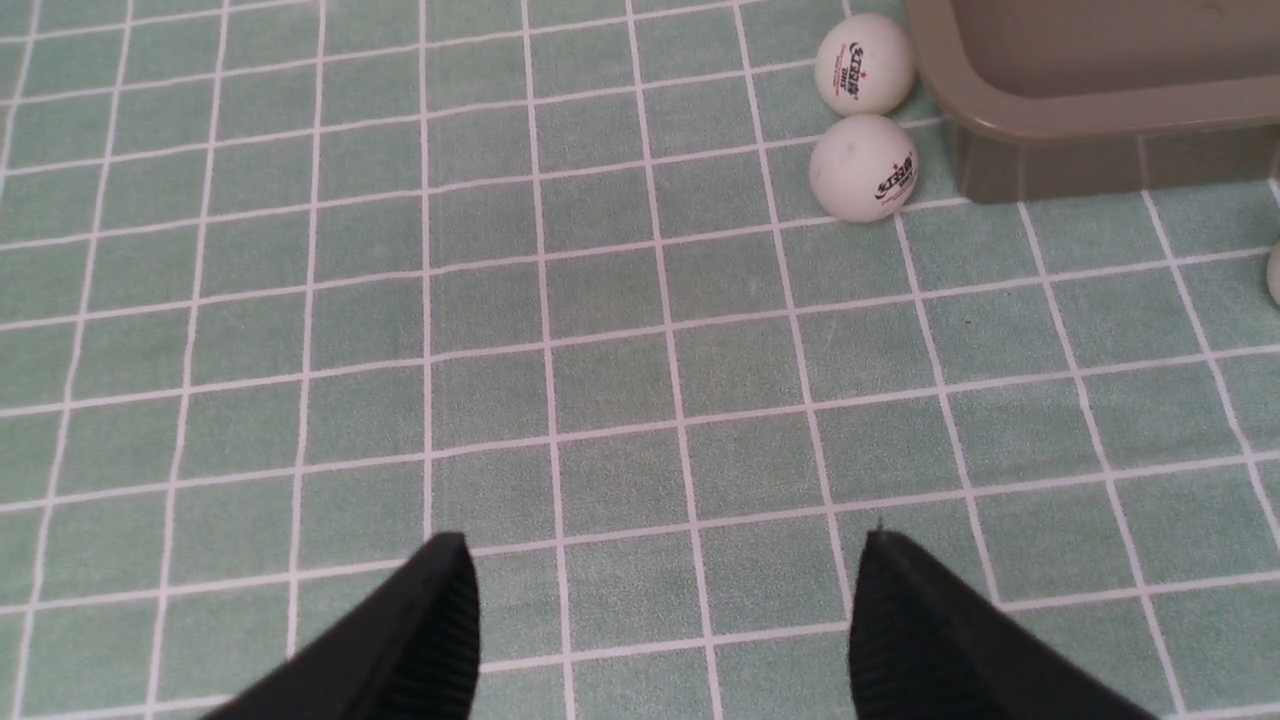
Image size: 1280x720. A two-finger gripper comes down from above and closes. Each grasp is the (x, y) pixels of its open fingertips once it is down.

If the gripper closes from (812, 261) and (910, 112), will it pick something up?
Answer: Yes

